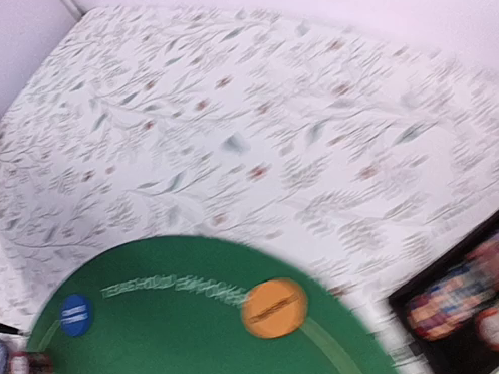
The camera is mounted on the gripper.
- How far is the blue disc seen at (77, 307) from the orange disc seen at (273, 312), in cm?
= 22.4
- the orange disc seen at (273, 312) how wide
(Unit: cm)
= 5.5
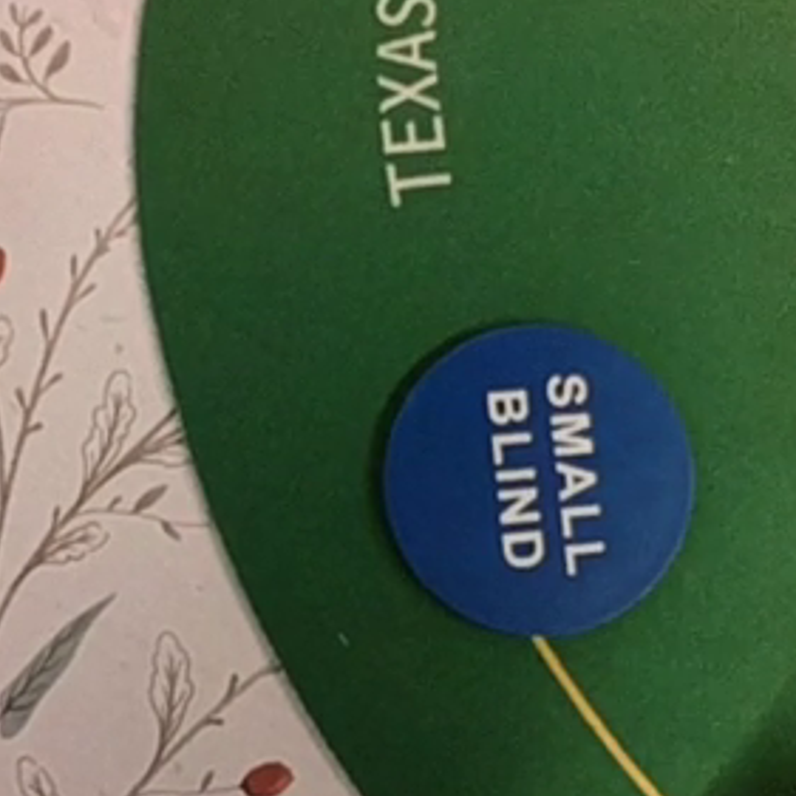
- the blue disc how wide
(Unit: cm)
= 4.8
